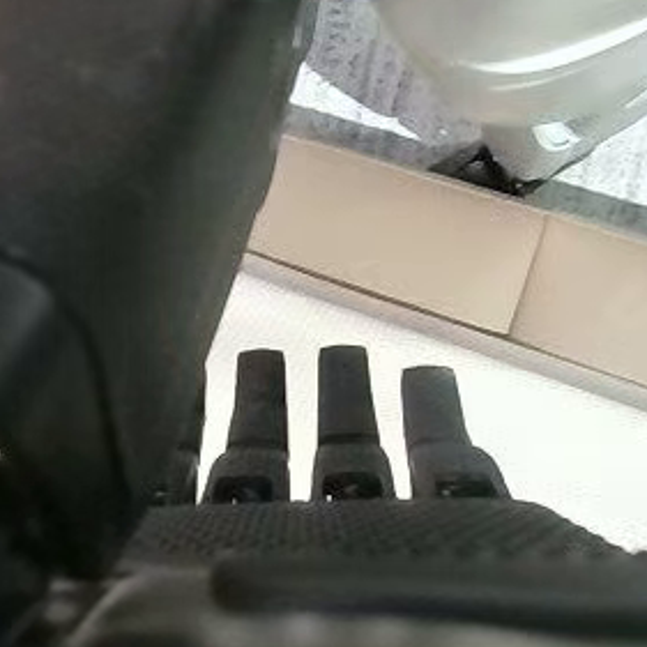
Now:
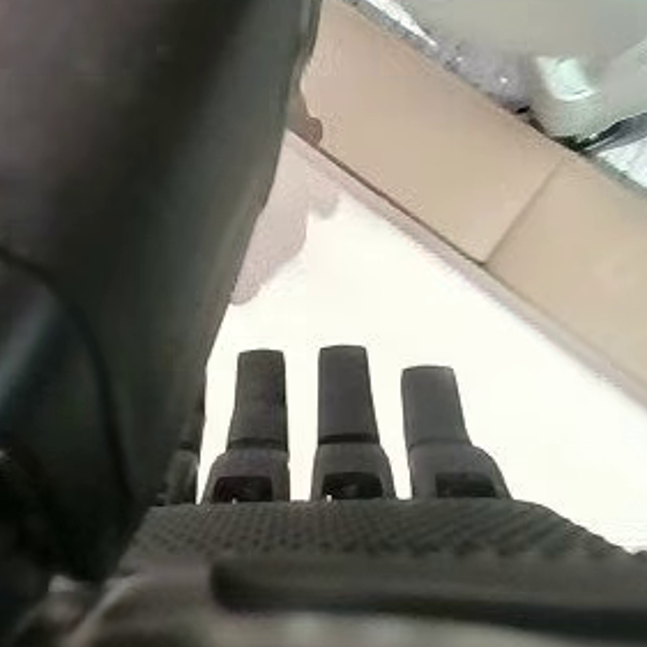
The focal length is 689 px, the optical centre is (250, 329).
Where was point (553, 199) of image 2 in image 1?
[545, 260]
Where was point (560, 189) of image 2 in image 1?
[548, 251]
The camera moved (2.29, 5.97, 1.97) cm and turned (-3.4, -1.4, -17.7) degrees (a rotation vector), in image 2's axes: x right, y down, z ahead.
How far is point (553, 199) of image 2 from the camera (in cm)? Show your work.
Same point in image 1: (545, 260)
Lens distortion: small
With the camera's turn undone = (545, 260) rotated by (3.4, 1.4, 17.7) degrees = (580, 315)
Shift in y = 315 - 199 = 116 px
Pixels from centre = 315 - 329 = -14 px
Depth = (focal length × move down - pixels from centre × move ahead) / shift = (689 × 5.97 - (-14) × 1.97) / 116 = (4113.33 - (-27.58)) / 116 = 4140.91 / 116 = 35.7 cm
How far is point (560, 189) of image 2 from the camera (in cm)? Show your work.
Same point in image 1: (548, 251)
Lens distortion: small
With the camera's turn undone = (548, 251) rotated by (3.4, 1.4, 17.7) degrees = (585, 308)
Shift in y = 308 - 189 = 119 px
Pixels from centre = 308 - 329 = -21 px
Depth = (focal length × move down - pixels from centre × move ahead) / shift = (689 × 5.97 - (-21) × 1.97) / 119 = (4113.33 - (-41.37)) / 119 = 4154.7 / 119 = 34.9 cm
